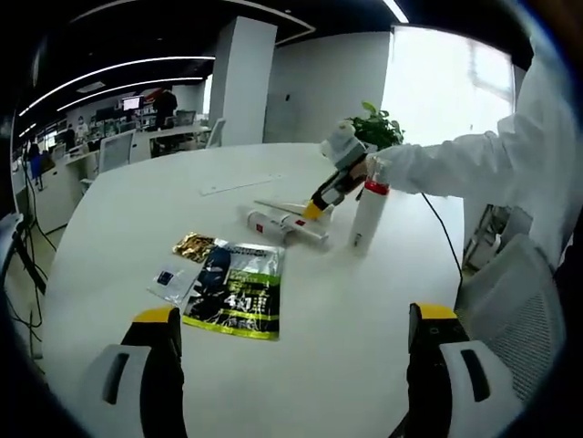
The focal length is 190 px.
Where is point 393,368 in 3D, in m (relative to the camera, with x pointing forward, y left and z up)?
(0.150, -0.114, -0.172)

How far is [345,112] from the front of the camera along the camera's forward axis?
2538 millimetres

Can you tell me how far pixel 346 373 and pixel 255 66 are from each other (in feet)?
11.273

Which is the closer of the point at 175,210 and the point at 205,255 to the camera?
the point at 205,255

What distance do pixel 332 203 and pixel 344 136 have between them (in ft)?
0.405

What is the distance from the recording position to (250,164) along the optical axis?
715 mm

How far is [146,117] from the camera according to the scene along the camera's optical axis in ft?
9.019

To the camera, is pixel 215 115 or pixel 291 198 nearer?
pixel 291 198

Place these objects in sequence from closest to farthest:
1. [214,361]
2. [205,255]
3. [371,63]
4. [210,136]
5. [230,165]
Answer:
[214,361]
[205,255]
[230,165]
[210,136]
[371,63]

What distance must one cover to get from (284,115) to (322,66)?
125.7 centimetres

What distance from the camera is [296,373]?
0.149m

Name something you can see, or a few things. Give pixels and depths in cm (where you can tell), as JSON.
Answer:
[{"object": "potted plant", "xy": [375, 128], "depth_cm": 85.7}, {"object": "gold packet", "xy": [193, 245], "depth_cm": 29.3}, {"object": "red cap", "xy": [375, 187], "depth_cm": 26.7}, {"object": "mesh chair", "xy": [515, 310]}, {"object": "tube", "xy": [309, 228], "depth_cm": 33.4}, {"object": "green-black sachet", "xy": [233, 290], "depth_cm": 22.9}]

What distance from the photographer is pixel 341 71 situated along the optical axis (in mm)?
2319

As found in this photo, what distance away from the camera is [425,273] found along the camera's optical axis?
295 mm

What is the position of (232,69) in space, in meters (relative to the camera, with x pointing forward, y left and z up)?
(2.144, 0.936, 2.234)

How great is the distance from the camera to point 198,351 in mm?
150

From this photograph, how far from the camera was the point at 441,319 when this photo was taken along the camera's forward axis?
0.068 meters

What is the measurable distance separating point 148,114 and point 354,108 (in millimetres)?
4113
